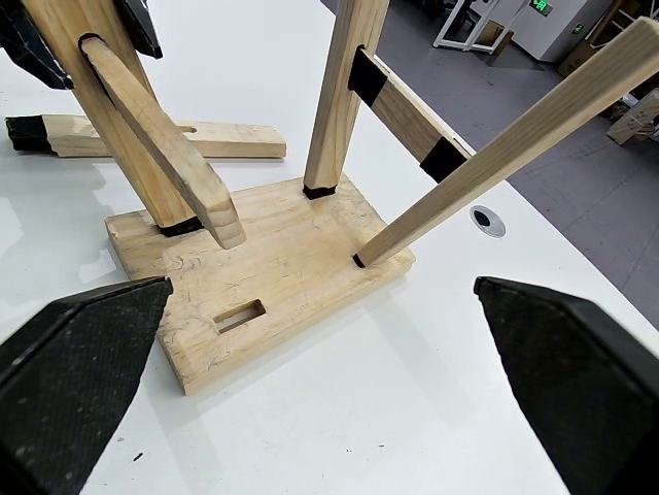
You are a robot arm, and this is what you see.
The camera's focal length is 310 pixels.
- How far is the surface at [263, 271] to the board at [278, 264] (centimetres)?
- It comes to 1.5 cm.
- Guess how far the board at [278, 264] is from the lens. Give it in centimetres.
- Around 25.1 cm.
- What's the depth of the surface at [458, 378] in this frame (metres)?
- Depth: 0.285 m.
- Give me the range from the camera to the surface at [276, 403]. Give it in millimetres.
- It's about 221 mm away.
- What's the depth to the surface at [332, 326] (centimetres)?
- It's roughly 27.0 cm from the lens.
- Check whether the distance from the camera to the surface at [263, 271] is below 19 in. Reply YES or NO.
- YES
